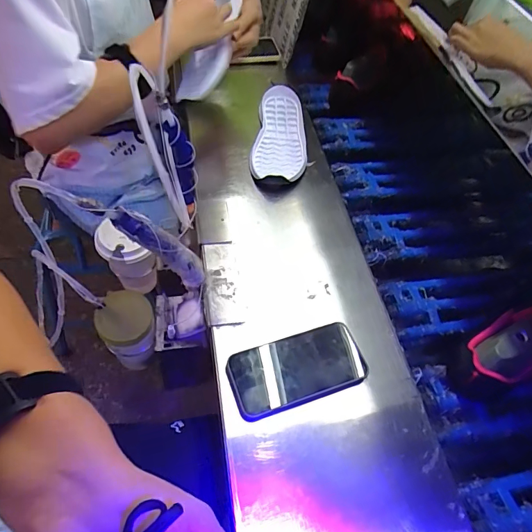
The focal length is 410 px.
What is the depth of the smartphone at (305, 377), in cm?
49.7
